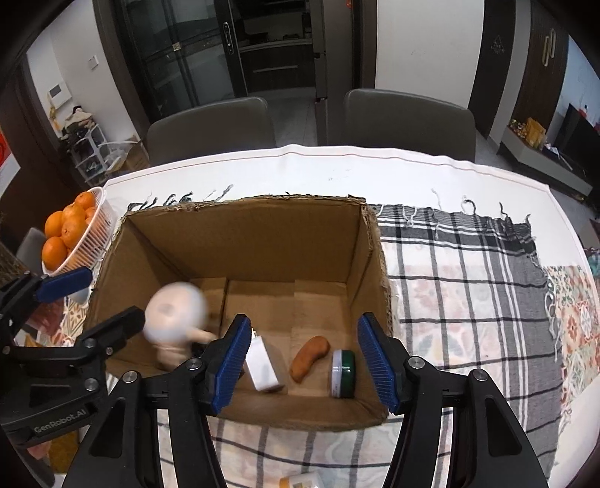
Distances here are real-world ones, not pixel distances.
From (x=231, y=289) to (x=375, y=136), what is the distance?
46.2 cm

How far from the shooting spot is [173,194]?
428 millimetres

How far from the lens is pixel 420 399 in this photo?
0.184 feet

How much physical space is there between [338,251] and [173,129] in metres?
0.55

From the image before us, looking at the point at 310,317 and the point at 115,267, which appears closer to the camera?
the point at 115,267

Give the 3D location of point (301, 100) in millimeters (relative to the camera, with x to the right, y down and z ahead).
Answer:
(-28, -1903, 2310)

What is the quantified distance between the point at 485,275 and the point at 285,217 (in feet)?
1.03

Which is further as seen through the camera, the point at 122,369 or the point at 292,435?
the point at 292,435

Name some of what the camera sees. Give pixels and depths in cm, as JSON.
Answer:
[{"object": "beige round-headed toy", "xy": [174, 312], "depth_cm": 18.0}, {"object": "open cardboard box", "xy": [244, 218], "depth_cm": 18.5}, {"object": "green tin", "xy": [343, 374], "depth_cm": 18.6}, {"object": "brown wooden comb", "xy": [309, 357], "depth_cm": 22.5}, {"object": "white charger", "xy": [263, 364], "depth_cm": 20.1}]

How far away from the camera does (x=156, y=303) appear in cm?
18.2

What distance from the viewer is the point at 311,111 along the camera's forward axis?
2.09m

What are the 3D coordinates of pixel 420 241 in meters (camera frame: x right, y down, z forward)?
(0.177, -0.025, 0.318)

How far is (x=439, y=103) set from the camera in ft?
1.34

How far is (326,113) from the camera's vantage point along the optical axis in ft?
4.40

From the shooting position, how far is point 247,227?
0.20 metres

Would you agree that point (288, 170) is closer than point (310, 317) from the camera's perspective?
No

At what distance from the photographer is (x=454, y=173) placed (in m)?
0.40

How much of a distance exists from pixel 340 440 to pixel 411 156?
52.3 cm
